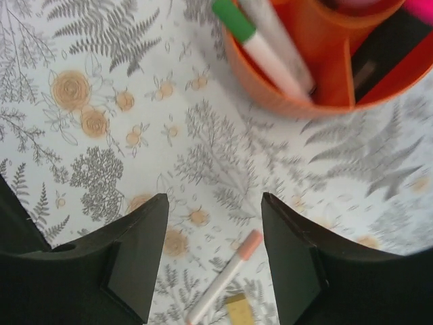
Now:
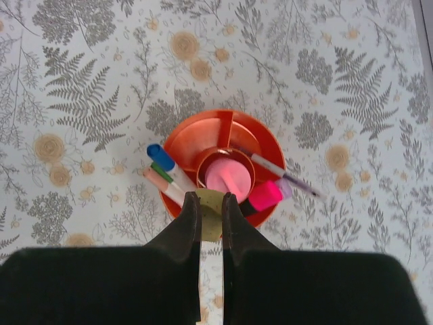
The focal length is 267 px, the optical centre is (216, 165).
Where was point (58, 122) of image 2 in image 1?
[71, 51]
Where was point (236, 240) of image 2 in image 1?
on the gripper
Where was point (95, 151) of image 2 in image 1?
[128, 75]
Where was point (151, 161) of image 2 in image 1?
[207, 64]
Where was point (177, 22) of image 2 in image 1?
out of view
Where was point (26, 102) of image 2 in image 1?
[26, 39]
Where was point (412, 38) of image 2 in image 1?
out of view
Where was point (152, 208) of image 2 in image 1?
[228, 132]
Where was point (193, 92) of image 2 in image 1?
out of view
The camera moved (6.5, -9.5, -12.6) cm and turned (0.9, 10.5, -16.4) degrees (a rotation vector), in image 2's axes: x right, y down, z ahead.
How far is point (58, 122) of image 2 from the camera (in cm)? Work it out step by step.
In image 1: (71, 51)
Lens distortion: small
Corrected for the turn = (71, 51) rotated by (-0.9, -10.5, 16.4) degrees = (46, -4)
Disparity in y = -4 - 122 = -126 px
Pixels from centre = -4 - 165 = -169 px
Depth = (focal length × move down - pixels from centre × move ahead) / disparity = (267 × (-9.5) - (-169) × (-12.6)) / (-126) = (-2536.5 - 2129.4) / (-126) = -4665.9 / (-126) = 37.0 cm
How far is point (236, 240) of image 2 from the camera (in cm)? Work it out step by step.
In image 1: it moves with the camera, so can't triangulate
Depth by eye ≈ 8.2 cm
